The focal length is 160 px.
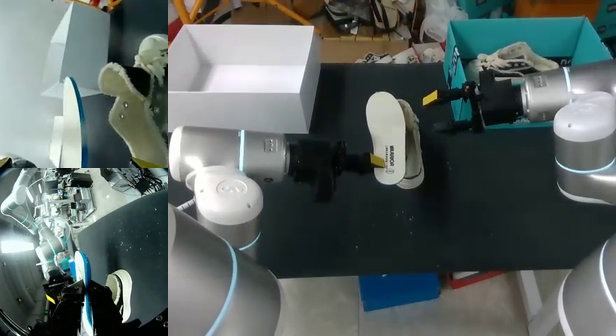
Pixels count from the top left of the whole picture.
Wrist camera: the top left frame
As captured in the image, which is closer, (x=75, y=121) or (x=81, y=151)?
(x=81, y=151)

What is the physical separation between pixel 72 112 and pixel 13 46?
1635mm

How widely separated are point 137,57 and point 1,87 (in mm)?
1543

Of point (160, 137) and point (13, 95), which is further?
point (13, 95)

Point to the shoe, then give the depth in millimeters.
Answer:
[154, 108], 163 millimeters

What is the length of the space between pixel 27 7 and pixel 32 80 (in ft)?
3.118

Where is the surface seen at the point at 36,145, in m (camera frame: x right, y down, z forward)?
(-0.483, 0.631, 1.478)

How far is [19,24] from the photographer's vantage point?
1.639 meters

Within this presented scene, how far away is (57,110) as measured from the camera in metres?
1.639

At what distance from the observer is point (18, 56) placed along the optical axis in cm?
157.7

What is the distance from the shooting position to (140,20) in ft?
1.206

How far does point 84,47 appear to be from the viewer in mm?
467

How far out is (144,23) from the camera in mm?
350

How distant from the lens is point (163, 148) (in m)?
0.158

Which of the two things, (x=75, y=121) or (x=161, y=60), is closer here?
(x=75, y=121)

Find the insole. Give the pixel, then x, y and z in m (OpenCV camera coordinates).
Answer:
[72,153], at (-0.013, 0.085, 0.179)

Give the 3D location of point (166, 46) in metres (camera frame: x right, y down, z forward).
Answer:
(0.125, -0.060, 0.213)

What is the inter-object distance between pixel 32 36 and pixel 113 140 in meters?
1.610

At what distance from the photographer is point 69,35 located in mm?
455
